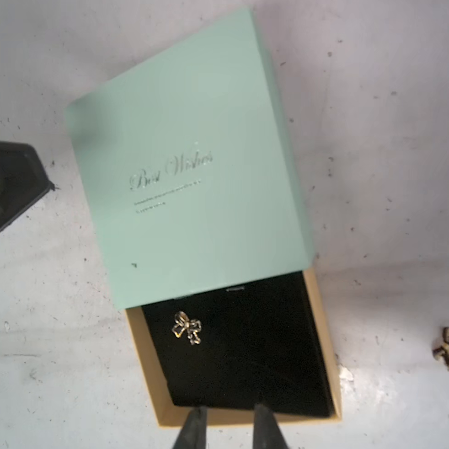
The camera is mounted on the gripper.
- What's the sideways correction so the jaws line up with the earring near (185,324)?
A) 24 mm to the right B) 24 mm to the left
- B
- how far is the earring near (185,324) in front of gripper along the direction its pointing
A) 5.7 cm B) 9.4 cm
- A
